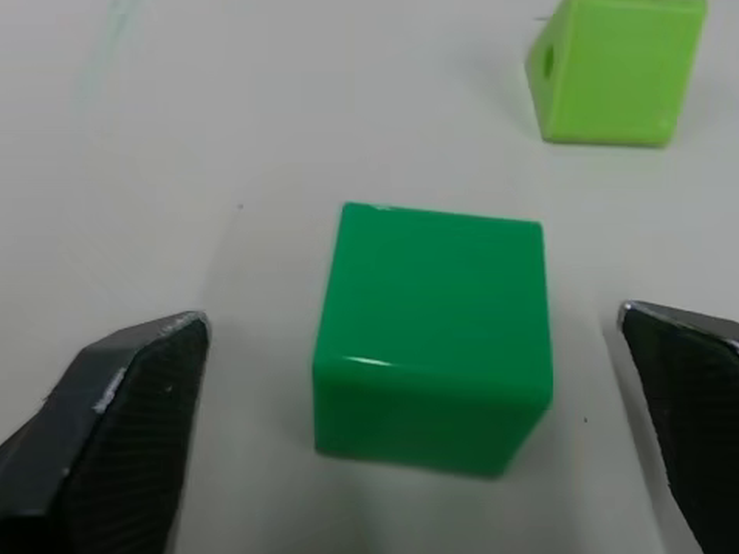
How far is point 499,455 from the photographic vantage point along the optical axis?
0.084 m

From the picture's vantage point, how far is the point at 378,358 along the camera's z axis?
0.240 feet

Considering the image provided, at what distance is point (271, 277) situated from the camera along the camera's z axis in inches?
4.39

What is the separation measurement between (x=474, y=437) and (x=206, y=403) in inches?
1.67

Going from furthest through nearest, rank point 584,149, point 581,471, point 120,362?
point 584,149
point 581,471
point 120,362

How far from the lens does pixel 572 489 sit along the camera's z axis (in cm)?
9.0

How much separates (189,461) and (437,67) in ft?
0.382

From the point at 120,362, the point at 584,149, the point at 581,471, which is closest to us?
the point at 120,362

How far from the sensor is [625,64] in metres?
0.132

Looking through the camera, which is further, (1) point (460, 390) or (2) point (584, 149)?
(2) point (584, 149)

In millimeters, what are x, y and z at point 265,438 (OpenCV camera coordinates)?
(-16, 25, 93)

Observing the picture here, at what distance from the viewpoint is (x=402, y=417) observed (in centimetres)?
7.9

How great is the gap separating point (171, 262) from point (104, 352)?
1.73 inches

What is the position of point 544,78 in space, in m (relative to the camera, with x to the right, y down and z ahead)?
(0.041, -0.047, 0.143)

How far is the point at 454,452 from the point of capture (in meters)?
0.085

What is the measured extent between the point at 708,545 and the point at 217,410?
2.75 inches

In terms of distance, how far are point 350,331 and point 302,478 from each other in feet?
0.092

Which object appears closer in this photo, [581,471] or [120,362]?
[120,362]

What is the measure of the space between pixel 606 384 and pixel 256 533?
0.061m

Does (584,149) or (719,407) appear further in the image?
(584,149)

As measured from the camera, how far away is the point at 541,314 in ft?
0.259

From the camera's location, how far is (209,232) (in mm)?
118

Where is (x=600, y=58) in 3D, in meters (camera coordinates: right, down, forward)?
(0.050, -0.047, 0.132)
